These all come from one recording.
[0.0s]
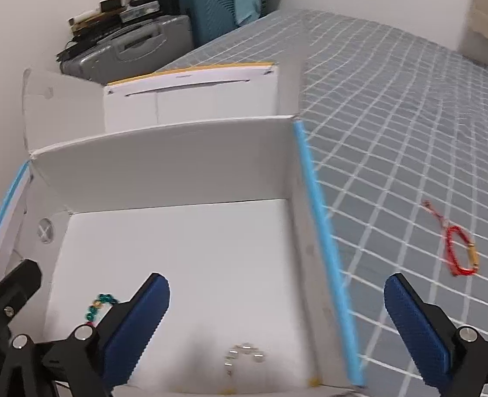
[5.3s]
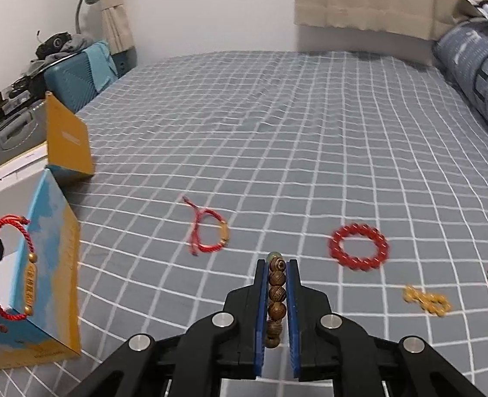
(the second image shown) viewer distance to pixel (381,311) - 230 mm.
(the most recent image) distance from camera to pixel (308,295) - 89 mm.
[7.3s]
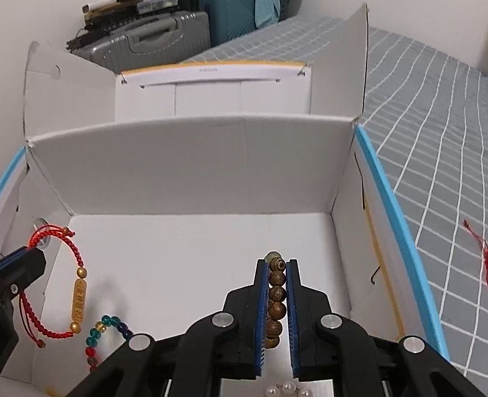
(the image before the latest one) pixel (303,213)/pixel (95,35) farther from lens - Pixel (95,35).
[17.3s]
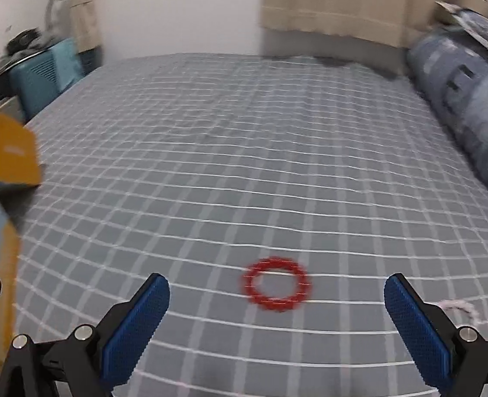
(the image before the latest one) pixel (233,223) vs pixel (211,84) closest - Pixel (233,223).
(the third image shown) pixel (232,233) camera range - 273 mm.
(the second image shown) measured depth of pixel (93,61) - 970 mm.
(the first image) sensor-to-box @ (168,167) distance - 288 mm.
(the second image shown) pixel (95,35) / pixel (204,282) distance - 1414 mm.
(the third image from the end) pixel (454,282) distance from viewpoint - 231 mm.
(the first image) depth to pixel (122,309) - 83 mm.
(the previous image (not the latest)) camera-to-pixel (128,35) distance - 593 mm.
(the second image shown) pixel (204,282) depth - 291 mm.
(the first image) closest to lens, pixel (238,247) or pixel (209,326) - Pixel (209,326).
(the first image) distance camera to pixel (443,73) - 616 mm.
